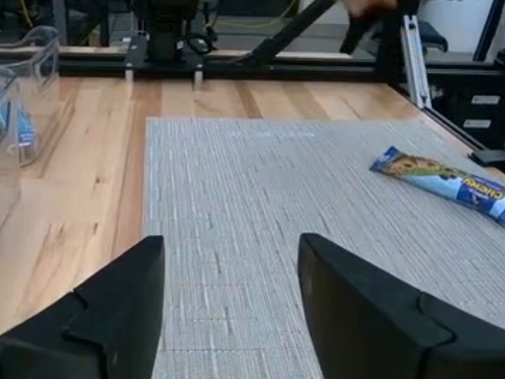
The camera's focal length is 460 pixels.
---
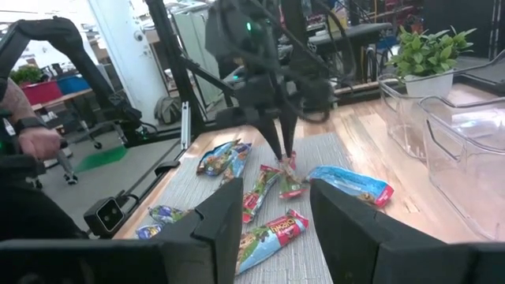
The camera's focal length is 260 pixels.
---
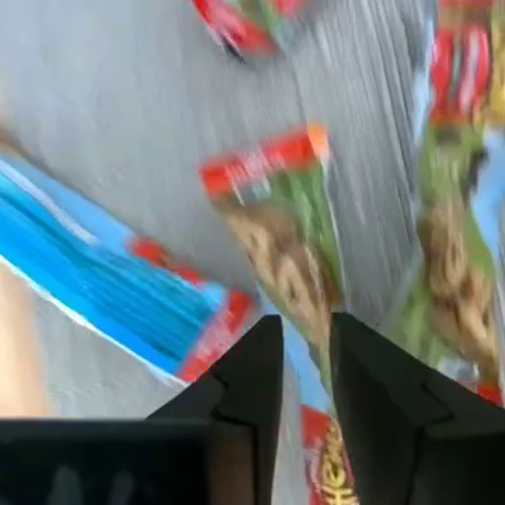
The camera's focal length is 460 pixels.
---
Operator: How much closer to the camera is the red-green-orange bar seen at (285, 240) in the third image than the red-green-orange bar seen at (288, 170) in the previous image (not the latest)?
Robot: 276 millimeters.
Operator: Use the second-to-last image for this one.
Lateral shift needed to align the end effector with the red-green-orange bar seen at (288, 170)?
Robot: Right 46 millimeters.
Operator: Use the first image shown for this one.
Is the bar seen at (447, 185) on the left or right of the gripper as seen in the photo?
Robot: Right.
